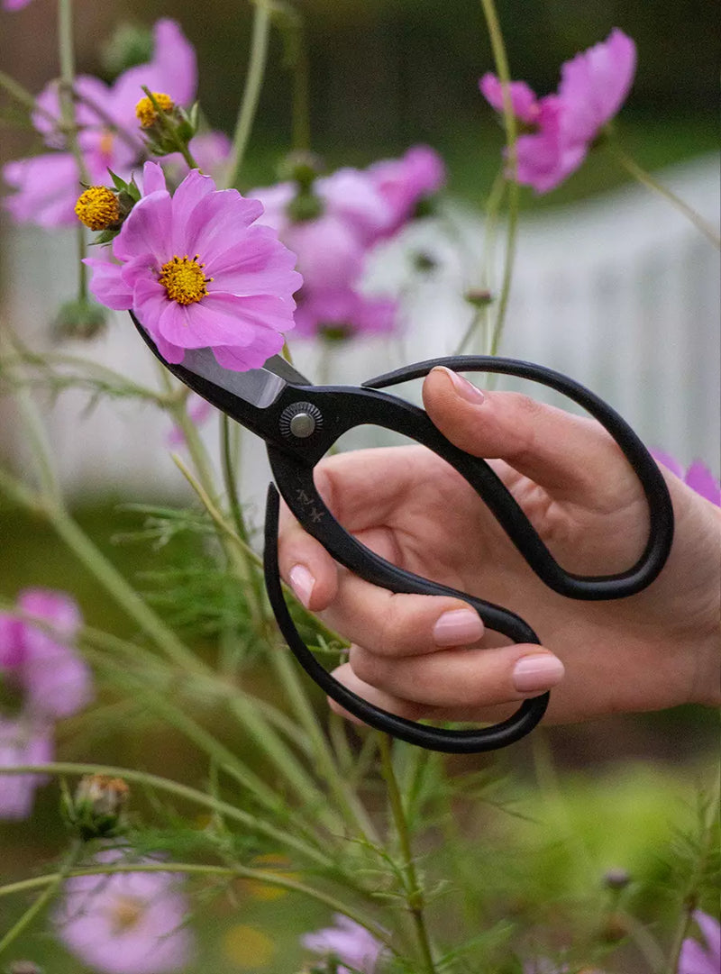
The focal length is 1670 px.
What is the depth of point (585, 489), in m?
0.537
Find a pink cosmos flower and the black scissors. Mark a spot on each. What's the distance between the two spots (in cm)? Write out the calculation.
Pink cosmos flower: at (200, 272), depth ~ 46.8 cm
Black scissors: at (349, 406), depth ~ 53.2 cm
Offset in the image plane ~ 5.4 cm
Depth offset = 53.2 - 46.8 = 6.4 cm
Distance = sqrt(offset in the image plane**2 + depth offset**2) = sqrt(5.4**2 + 6.4**2) = 8.4 cm
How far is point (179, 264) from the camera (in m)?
0.465
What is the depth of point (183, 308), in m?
0.464
